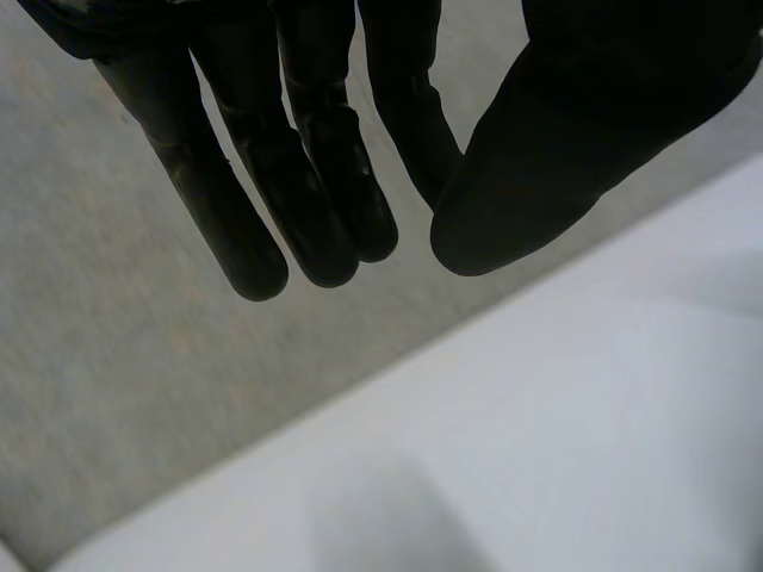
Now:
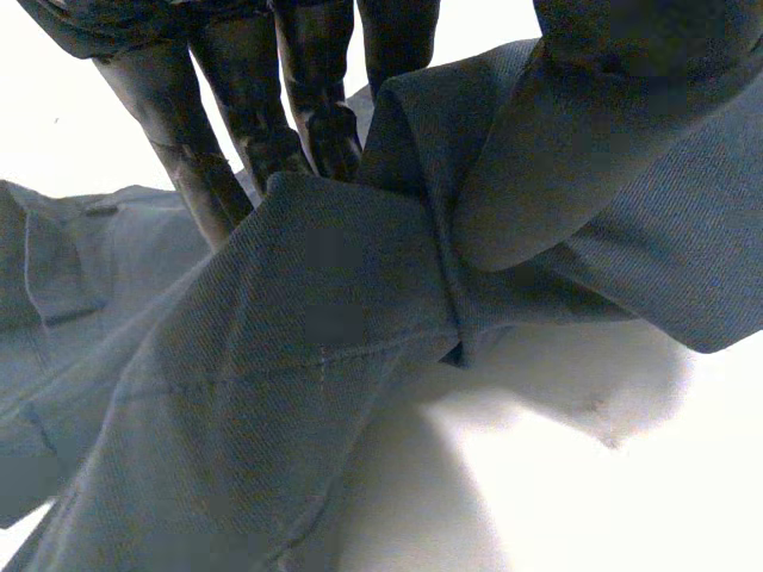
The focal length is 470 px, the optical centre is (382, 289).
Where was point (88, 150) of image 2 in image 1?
[318, 358]
